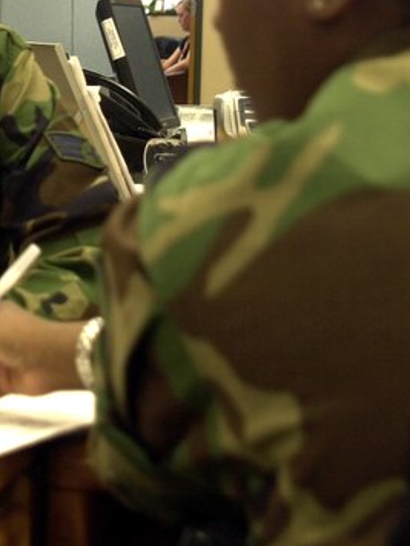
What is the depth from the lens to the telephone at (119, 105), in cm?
281.8
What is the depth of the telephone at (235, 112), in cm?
302.3
